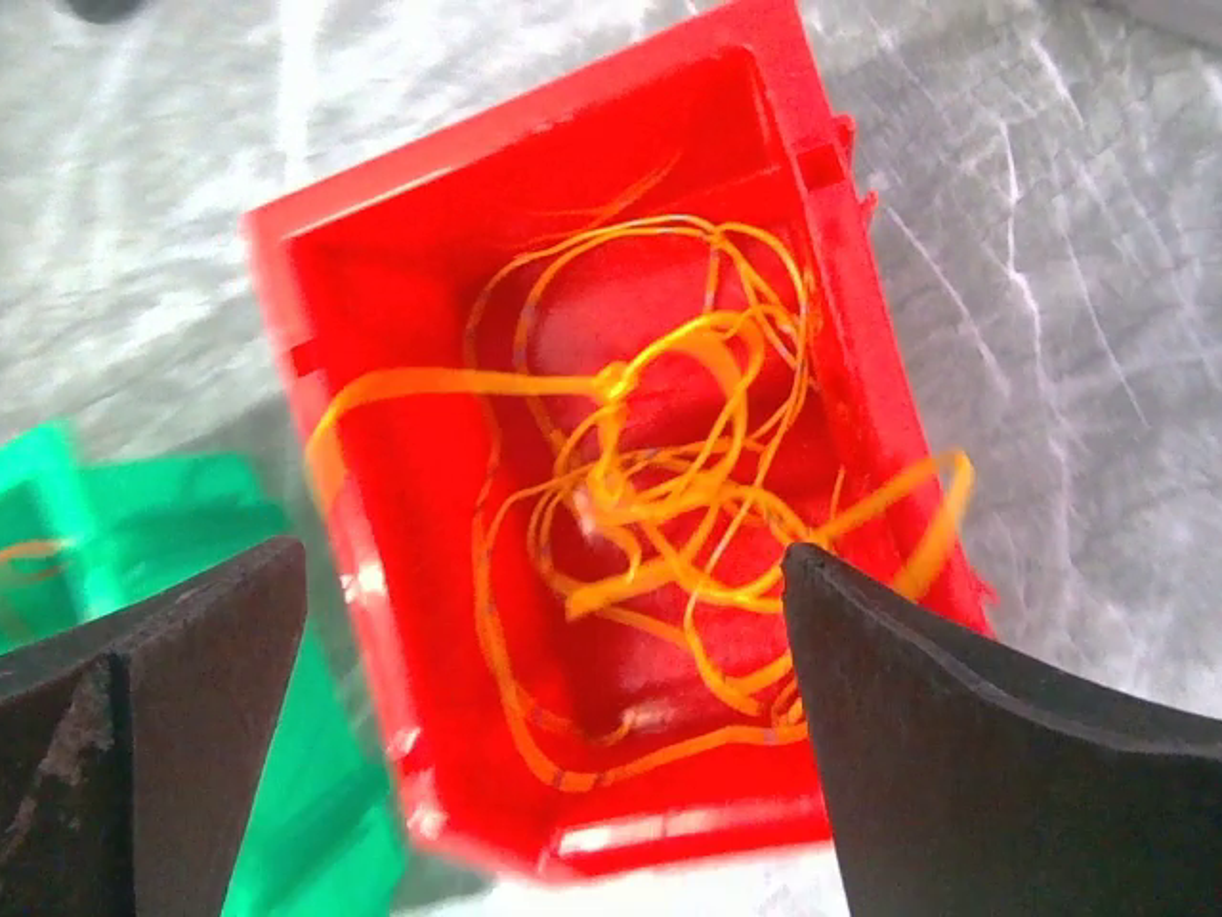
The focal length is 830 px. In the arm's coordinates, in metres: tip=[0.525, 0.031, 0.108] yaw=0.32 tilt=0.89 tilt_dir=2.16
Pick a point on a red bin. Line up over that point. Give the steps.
Red bin: at (690, 128)
Spot straight below the gripper: (638, 519)
Gap right in the image ≈ 0.019 m
Gap up in the image ≈ 0.087 m
Image right, in the arm's axes = (cos(yaw), sin(yaw)) = (cos(0.32), sin(0.32)) = (0.949, 0.315)
Image up, in the arm's axes = (-sin(yaw), cos(yaw)) = (-0.315, 0.949)
Move = gap right × image right + gap up × image up = 0.019 × (0.949, 0.315) + 0.087 × (-0.315, 0.949) = (-0.009, 0.089) m
New position = tip + move = (0.525, 0.031) + (-0.009, 0.089) = (0.516, 0.120) m
Length of the move = √((-0.009)² + 0.089²) = 0.089 m
Lined up to begin with (within 0.02 m)? 0.089 ≥ 0.02, so no
